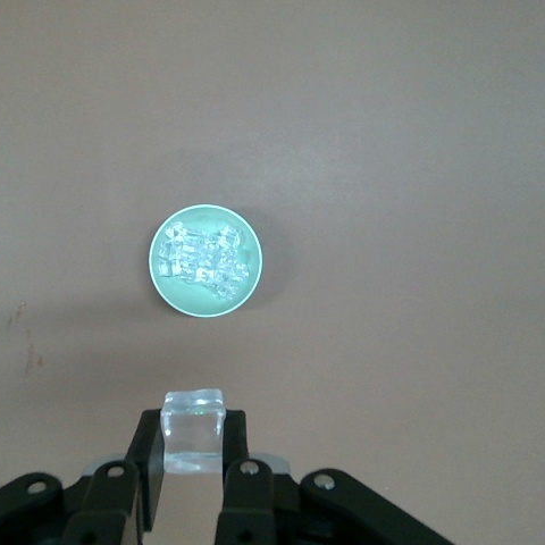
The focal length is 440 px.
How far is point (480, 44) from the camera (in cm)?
54.8
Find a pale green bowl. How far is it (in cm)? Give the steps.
Location: (192, 300)
Opposite edges: (165, 221), (244, 300)
Apparent span = √((244 − 165)² + (300 − 221)²) = 112 px
Actual span ≈ 13.5 cm
Distance from the camera = focal length × actual span / apparent span = 440 × 13.5 / 112 = 53.0 cm
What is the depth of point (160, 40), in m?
0.54
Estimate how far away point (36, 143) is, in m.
0.56
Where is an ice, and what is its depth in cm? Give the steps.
Location: (192, 414)
Opposite edges: (193, 391), (193, 472)
Apparent span = 472 − 391 = 81 px
Actual span ≈ 2.8 cm
Distance from the camera = focal length × actual span / apparent span = 440 × 2.8 / 81 = 15.2 cm
